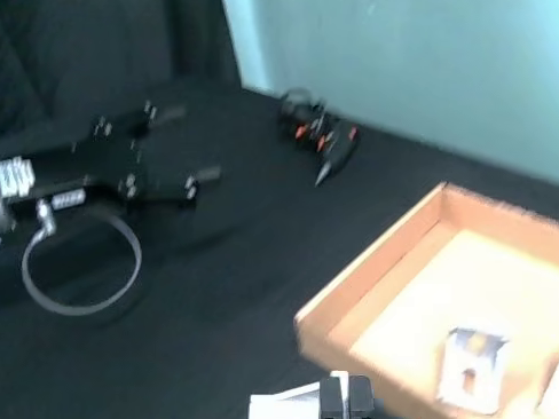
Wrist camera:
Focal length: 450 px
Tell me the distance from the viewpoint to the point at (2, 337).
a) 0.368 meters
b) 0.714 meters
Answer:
a
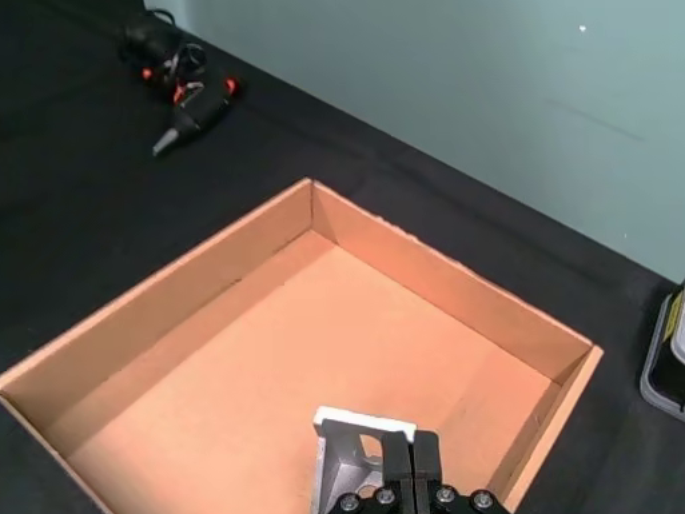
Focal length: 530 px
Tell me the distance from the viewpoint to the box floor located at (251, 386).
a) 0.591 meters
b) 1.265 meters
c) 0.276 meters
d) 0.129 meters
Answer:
c
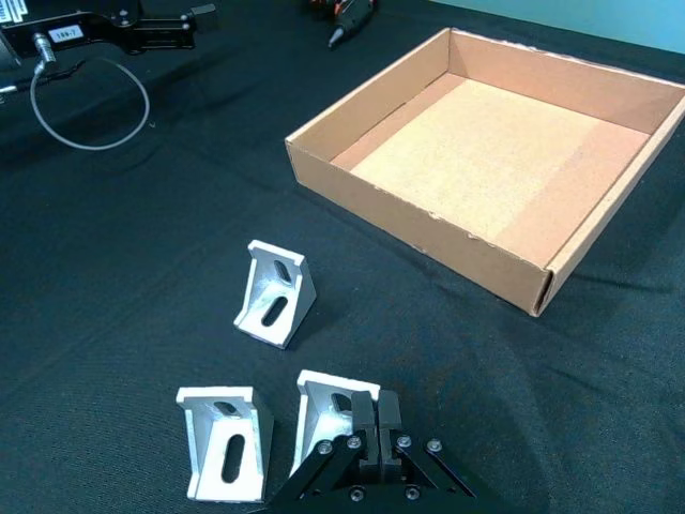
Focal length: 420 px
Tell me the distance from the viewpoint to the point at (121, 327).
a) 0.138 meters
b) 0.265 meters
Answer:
b
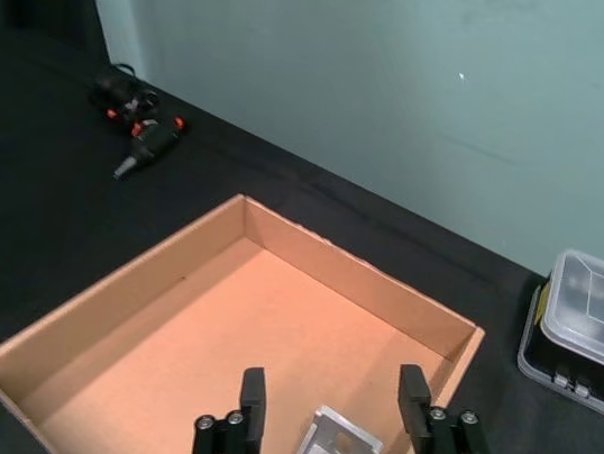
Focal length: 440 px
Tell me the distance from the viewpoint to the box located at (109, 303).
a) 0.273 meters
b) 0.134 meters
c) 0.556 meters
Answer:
a
